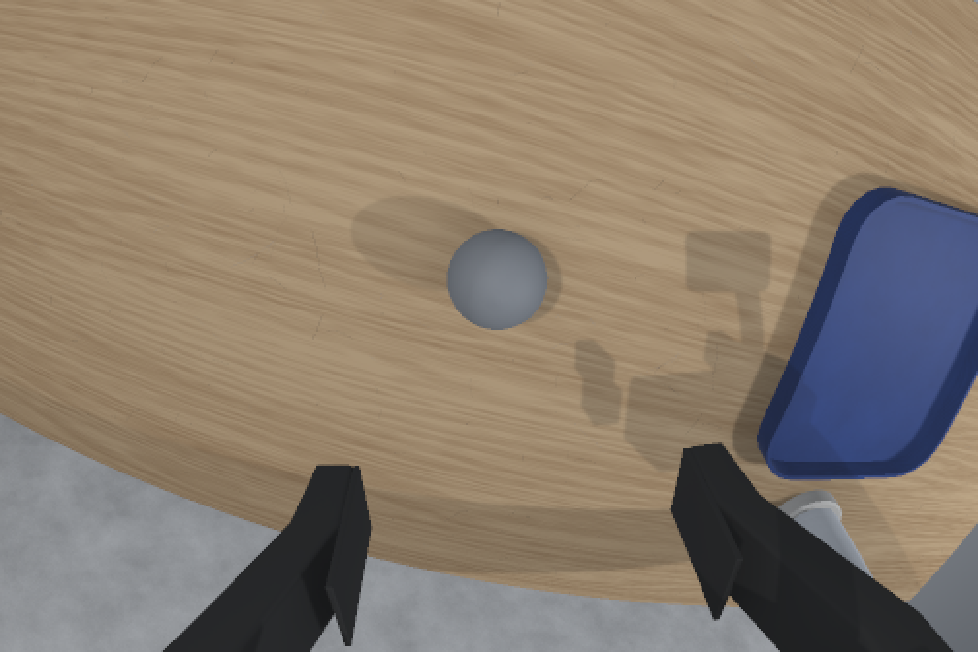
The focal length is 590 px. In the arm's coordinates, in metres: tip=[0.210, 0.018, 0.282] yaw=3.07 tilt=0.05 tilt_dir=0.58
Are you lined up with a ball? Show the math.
Ball: pixel (497, 280)
Going straight down, the gripper lands at: (501, 187)
Gap right in the image ≈ -0.004 m
Gap up in the image ≈ -0.040 m
Image right, in the arm's axes = (cos(yaw), sin(yaw)) = (cos(3.07), sin(3.07)) = (-0.997, 0.072)
Image up, in the arm's axes = (-sin(yaw), cos(yaw)) = (-0.072, -0.997)
Move = gap right · image right + gap up · image up = -0.004 · (-0.997, 0.072) + (-0.040) · (-0.072, -0.997) = (0.007, 0.040) m
Goal = tip + move = (0.210, 0.018) + (0.007, 0.040) = (0.217, 0.058) m
Distance to move = √(0.007² + 0.040²) = 0.041 m
Lined up (within 0.02 m)? 0.041 ≥ 0.02, so no
